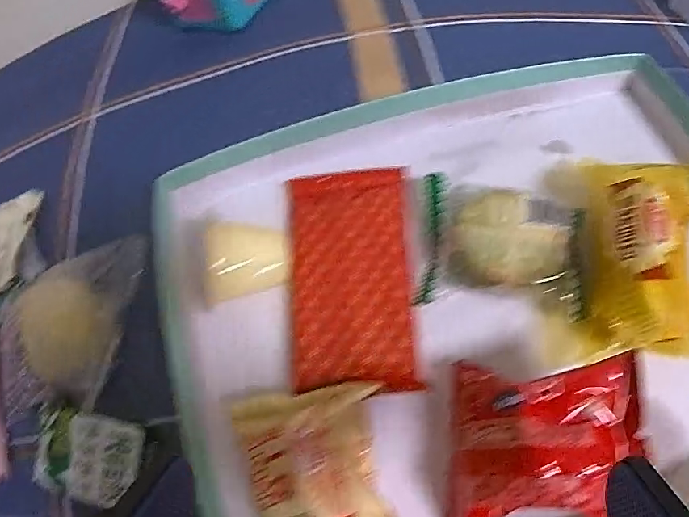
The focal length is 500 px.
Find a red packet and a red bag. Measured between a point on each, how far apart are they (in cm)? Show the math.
Red packet: pixel (348, 290), depth ≈ 22.1 cm
Red bag: pixel (541, 443), depth ≈ 15.9 cm
Offset across the image ≈ 8.9 cm
Depth offset = 22.1 - 15.9 = 6.2 cm
Straight-line distance = sqrt(offset across the image^2 + depth offset^2) = sqrt(8.9^2 + 6.2^2) = 10.8 cm
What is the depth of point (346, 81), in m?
0.281
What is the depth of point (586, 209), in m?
0.225
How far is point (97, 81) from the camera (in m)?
0.309
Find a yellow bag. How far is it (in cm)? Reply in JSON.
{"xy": [644, 297], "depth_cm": 18.1}
